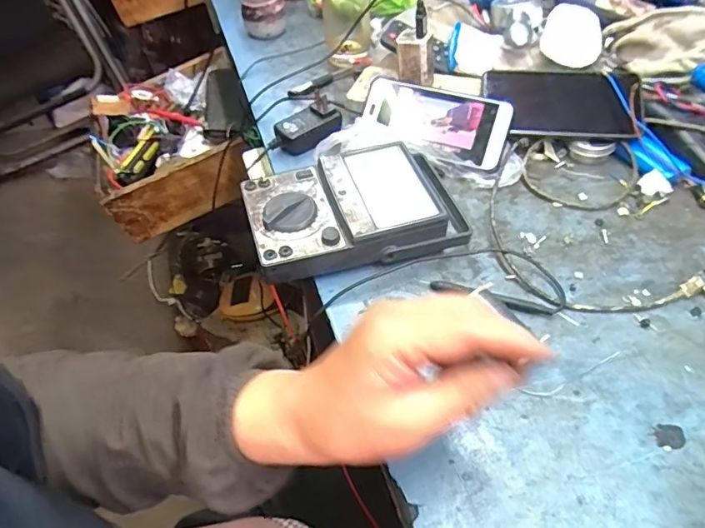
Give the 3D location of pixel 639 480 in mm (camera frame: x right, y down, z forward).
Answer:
(188, 142, 332)

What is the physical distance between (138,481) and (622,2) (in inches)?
29.53

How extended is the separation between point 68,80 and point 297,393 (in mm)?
2182

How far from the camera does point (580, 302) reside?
425 millimetres

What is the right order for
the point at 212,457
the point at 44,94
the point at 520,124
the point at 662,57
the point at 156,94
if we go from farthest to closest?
the point at 44,94
the point at 156,94
the point at 662,57
the point at 520,124
the point at 212,457

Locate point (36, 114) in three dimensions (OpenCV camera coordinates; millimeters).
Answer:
(-1175, -556, 1879)

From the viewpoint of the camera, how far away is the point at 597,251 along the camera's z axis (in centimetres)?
46.2

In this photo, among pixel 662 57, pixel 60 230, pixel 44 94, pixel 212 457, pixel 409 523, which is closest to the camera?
pixel 212 457

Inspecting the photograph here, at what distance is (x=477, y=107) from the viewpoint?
1.731 feet

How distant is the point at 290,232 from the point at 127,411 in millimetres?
191

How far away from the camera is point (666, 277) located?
0.440 m

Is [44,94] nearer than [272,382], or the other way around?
[272,382]

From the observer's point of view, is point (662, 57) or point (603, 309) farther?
point (662, 57)

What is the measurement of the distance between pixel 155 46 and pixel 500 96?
1.792 metres

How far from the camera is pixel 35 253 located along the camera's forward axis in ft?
5.485

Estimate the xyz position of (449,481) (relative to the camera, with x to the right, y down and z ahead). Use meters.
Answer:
(0.064, 0.144, 0.335)

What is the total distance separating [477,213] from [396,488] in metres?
0.274

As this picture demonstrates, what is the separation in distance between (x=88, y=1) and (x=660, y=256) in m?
1.931

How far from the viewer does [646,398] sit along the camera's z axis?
369 mm

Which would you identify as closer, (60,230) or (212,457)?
(212,457)

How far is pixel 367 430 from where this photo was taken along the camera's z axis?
0.880 feet

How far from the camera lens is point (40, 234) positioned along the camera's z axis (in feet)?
5.505

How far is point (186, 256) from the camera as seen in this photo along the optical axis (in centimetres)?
155.9
